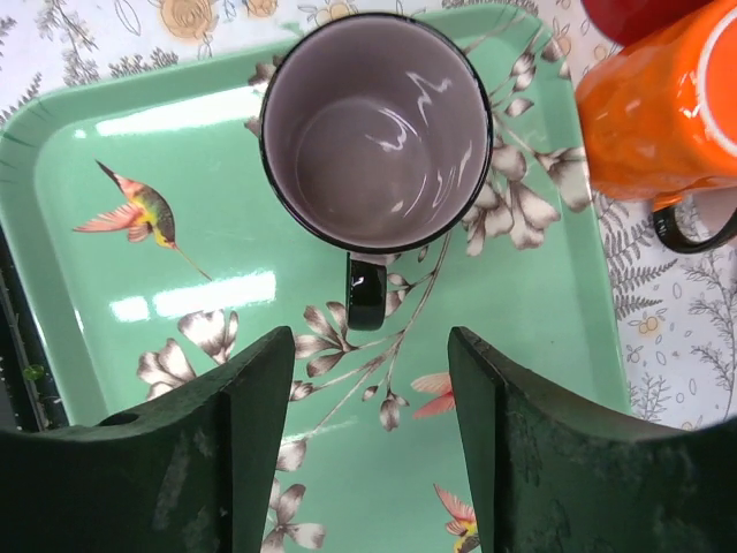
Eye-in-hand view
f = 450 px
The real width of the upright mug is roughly 86 millimeters.
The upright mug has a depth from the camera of 230 millimeters.
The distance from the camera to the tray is 276 millimeters.
